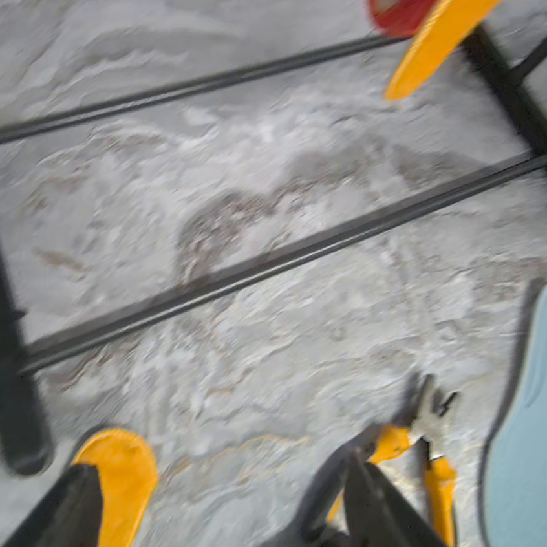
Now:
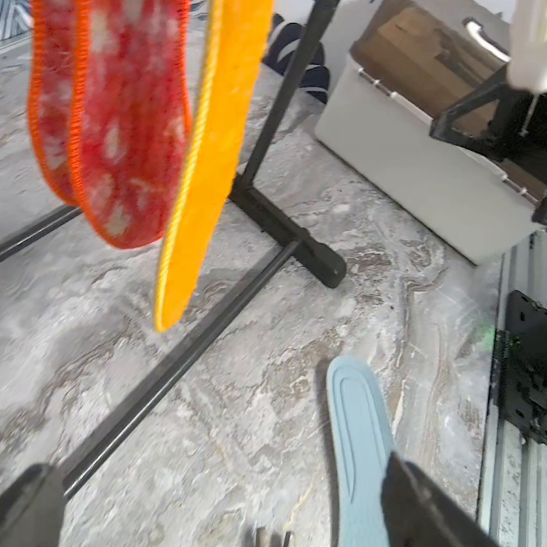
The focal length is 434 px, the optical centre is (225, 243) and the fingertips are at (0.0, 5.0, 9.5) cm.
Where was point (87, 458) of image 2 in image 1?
[297, 251]
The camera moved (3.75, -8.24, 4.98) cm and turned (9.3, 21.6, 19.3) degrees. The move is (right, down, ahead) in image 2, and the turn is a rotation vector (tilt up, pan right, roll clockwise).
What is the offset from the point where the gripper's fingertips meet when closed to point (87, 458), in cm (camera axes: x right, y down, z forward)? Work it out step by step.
In image 1: (297, 251)
Lens distortion: small, but non-square pixels can throw off triangulation
Estimated depth: about 32.1 cm
Right of the camera: about -10.2 cm
Down from the camera: about 14.9 cm
From the fingertips = (right, down, depth) - fingertips = (-10.2, 14.9, 32.1) - (0.0, 5.0, 9.5) = (-10.2, 9.9, 22.6) cm
Between the fingers? no
